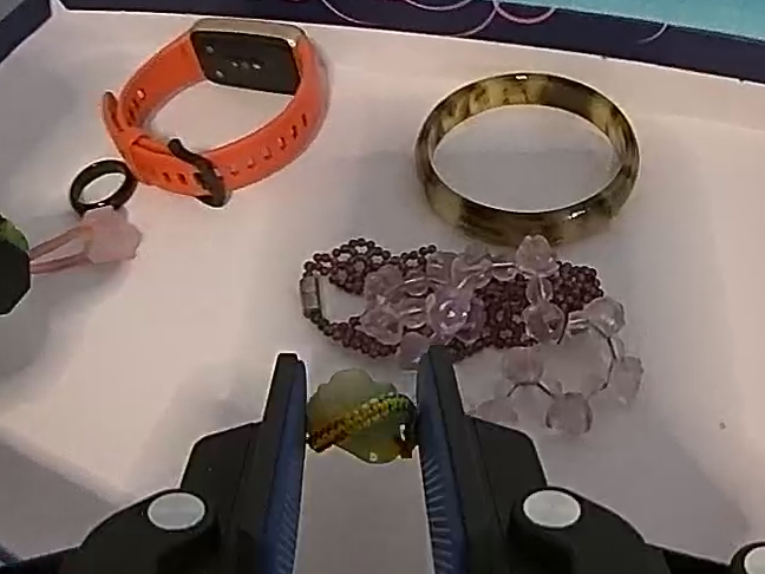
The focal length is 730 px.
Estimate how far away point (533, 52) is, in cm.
20.9
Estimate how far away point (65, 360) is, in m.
0.177
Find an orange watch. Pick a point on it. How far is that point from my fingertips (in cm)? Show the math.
Where the fingertips would meet: pixel (362, 396), depth ≈ 12.9 cm
Orange watch: pixel (248, 56), depth ≈ 23.0 cm
Forward = object depth - fingertip depth = 23.0 - 12.9 = 10.1 cm
Right of the fingertips ≈ -3.6 cm
Down from the fingertips ≈ -8.2 cm
Total distance = sqrt(forward^2 + right^2 + down^2) = sqrt(10.1^2 + (-3.6)^2 + (-8.2)^2) = 13.5 cm
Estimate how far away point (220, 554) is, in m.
0.076
